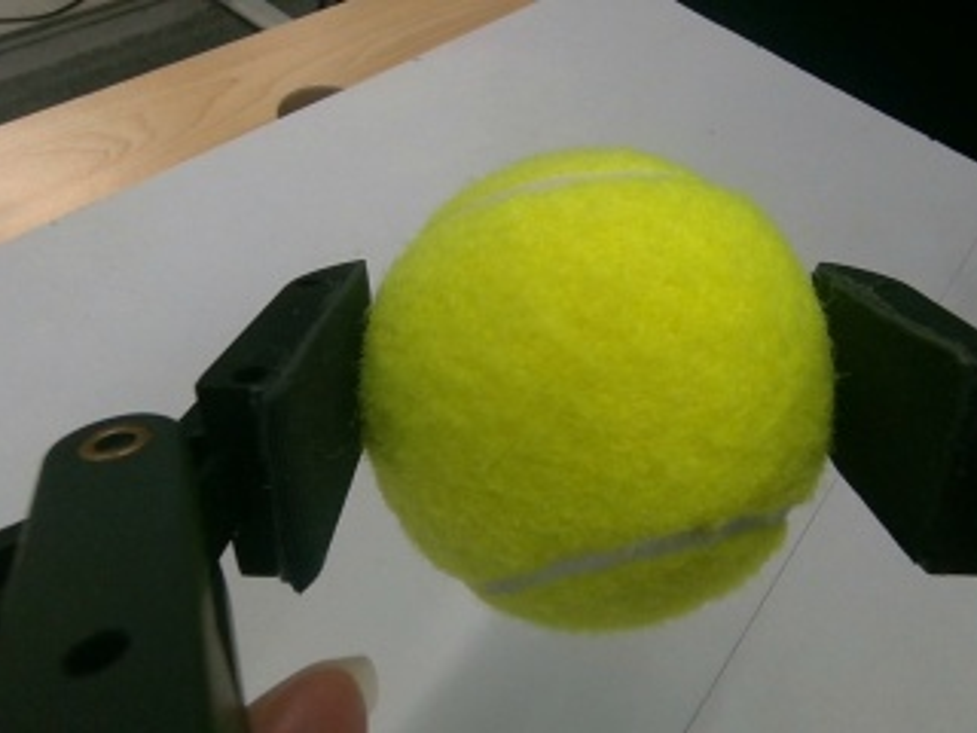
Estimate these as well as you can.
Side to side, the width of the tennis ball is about 3in.
